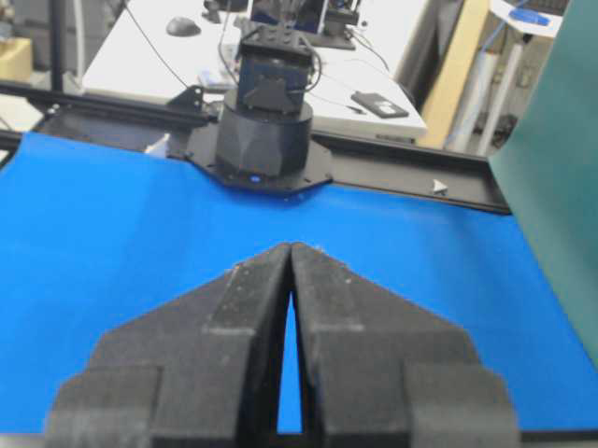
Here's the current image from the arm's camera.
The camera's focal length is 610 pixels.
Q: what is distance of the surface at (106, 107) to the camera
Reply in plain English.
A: Around 92.3 centimeters.
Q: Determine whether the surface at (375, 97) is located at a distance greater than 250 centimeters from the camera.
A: No.
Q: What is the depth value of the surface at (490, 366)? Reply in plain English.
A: Estimated at 57.4 centimeters.
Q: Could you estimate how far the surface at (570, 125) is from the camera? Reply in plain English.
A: Somewhere near 66.7 centimeters.
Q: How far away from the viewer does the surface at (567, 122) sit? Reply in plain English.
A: Estimated at 67.3 centimeters.
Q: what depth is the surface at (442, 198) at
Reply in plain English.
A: Looks like 85.9 centimeters.
